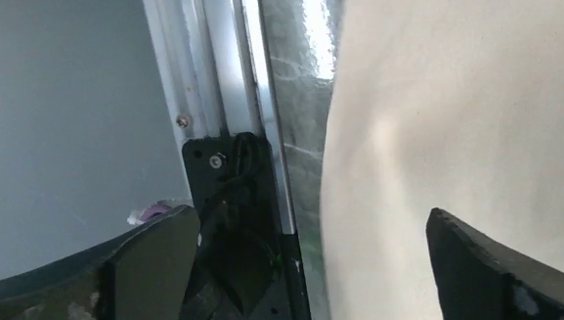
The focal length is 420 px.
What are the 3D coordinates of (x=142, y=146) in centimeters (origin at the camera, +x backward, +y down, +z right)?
(-36.2, -1.1, -11.4)

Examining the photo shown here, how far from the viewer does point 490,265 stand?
88 millimetres

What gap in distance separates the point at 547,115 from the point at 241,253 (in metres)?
0.224

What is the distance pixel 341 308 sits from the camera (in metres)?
0.341

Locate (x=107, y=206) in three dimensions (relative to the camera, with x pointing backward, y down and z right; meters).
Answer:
(-0.401, 0.043, -0.157)

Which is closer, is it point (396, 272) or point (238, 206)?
point (396, 272)

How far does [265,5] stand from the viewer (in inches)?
11.25

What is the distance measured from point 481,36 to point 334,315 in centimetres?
24.1

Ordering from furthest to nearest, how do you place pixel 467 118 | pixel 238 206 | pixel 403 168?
pixel 238 206, pixel 403 168, pixel 467 118

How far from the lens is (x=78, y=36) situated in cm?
34.9

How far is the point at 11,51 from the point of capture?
1.245ft

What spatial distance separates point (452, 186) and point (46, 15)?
33.7 centimetres

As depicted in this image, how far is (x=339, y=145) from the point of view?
0.295 meters

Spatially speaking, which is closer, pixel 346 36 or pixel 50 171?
pixel 346 36

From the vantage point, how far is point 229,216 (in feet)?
1.110

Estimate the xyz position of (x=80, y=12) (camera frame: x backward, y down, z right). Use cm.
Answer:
(-34.1, -11.3, -15.3)

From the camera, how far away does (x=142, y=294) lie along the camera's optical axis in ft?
0.359

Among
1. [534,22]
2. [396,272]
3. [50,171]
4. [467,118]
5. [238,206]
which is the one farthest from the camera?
[50,171]

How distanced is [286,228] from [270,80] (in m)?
0.115

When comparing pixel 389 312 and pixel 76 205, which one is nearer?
pixel 389 312

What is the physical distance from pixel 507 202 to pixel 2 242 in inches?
19.40

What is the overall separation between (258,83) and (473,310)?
9.21 inches

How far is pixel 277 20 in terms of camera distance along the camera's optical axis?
285mm
